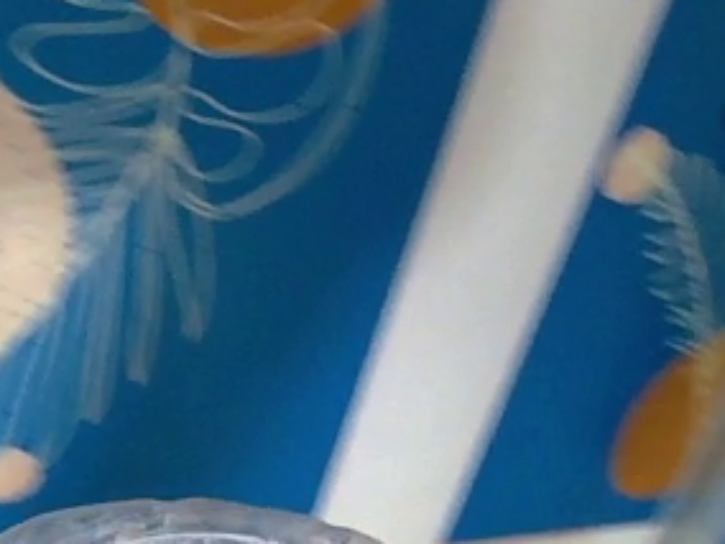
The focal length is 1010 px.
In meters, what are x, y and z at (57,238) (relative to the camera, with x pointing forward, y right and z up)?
(0.488, -0.152, 0.017)

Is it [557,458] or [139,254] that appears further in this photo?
[557,458]

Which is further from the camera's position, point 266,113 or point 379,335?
point 379,335

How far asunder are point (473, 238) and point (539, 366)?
13.8 centimetres

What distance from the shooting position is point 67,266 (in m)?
0.498

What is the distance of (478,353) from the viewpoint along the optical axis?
0.697 metres

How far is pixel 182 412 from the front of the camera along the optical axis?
579mm

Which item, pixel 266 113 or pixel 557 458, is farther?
pixel 557 458

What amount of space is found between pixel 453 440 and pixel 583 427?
130mm

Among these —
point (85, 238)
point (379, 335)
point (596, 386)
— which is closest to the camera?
point (85, 238)

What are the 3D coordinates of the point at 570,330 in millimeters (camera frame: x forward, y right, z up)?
(739, 143, -43)

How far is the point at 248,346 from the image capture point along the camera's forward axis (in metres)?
0.585

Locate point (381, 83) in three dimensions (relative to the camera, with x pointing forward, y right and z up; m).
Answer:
(0.558, 0.008, 0.101)

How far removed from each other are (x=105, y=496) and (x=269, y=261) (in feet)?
0.556

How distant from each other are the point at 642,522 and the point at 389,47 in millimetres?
540

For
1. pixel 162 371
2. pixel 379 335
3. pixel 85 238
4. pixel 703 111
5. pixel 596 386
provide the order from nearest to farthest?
pixel 85 238
pixel 162 371
pixel 379 335
pixel 703 111
pixel 596 386

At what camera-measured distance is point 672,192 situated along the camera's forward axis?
2.398 feet

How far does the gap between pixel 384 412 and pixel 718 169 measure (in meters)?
0.288

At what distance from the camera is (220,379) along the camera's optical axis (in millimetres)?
584

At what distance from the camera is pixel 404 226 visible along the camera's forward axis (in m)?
0.612

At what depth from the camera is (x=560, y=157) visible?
0.657m

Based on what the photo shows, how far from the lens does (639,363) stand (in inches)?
31.47

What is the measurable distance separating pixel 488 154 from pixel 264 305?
163 mm
